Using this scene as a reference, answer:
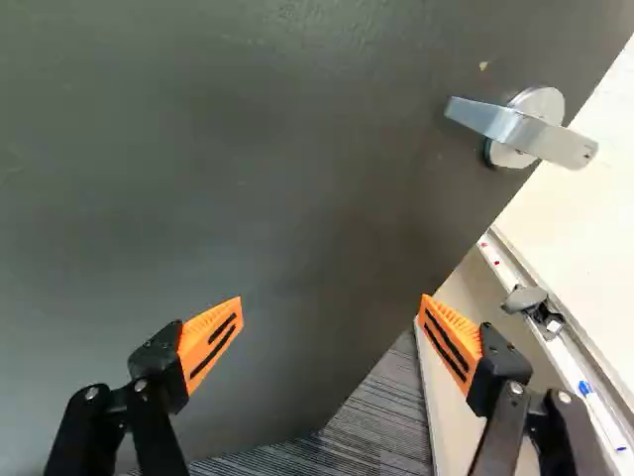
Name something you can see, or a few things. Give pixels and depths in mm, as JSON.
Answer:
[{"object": "door", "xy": [238, 150], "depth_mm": 192}, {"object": "narrow tray", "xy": [560, 342], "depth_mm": 530}]

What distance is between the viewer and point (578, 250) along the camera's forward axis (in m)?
0.587

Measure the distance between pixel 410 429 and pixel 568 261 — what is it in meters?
0.806

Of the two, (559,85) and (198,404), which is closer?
(559,85)

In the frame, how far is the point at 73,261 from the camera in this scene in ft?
0.677

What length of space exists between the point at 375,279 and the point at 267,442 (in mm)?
715

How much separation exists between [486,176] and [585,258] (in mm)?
539

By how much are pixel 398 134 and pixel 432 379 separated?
113.3 centimetres

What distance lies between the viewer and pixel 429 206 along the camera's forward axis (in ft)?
0.934

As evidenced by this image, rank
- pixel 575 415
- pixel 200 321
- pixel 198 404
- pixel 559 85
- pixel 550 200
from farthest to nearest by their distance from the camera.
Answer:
pixel 550 200 → pixel 198 404 → pixel 559 85 → pixel 200 321 → pixel 575 415

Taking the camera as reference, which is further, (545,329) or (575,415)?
(545,329)

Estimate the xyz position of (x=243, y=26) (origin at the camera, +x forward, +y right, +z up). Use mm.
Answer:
(147, -52, 140)

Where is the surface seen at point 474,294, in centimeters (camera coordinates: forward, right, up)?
(100.5, 63.5, -19.9)

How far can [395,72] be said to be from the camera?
0.618 ft

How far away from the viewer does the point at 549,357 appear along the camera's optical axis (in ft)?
1.708

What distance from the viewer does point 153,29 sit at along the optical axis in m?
0.135

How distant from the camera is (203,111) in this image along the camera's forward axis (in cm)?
16.8

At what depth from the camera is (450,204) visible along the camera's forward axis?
291 millimetres
